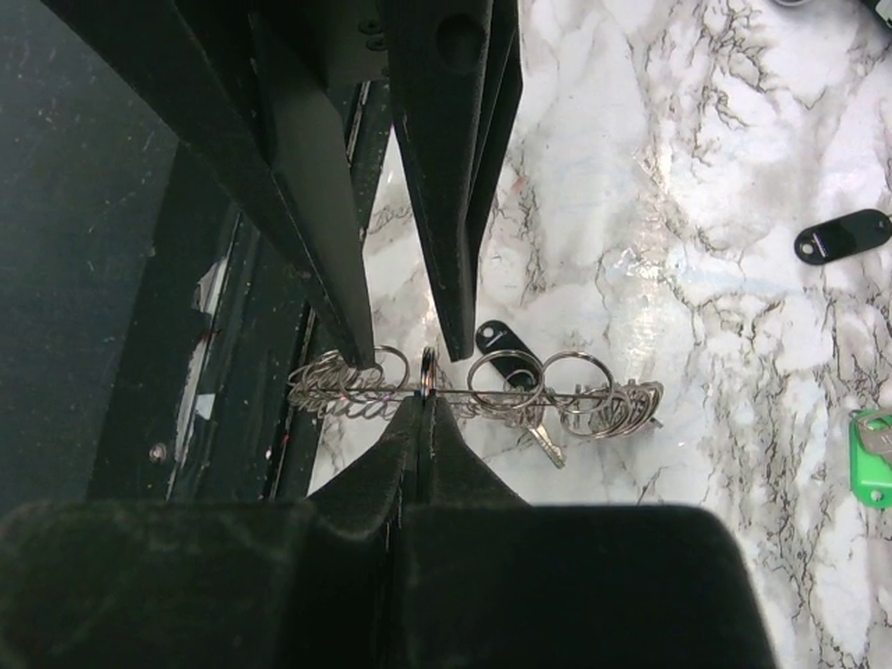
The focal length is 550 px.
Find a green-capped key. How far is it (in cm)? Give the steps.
Position in the image: (866, 442)
Edges: (871, 410), (871, 506)
Size in pixels = 506 - 410 = 96 px
Actual size ≈ 4.9 cm
Depth = focal length × actual size / size in pixels = 550 × 4.9 / 96 = 28.1 cm
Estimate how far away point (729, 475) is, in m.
0.29
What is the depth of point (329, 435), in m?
0.33
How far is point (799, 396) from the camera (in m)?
0.29
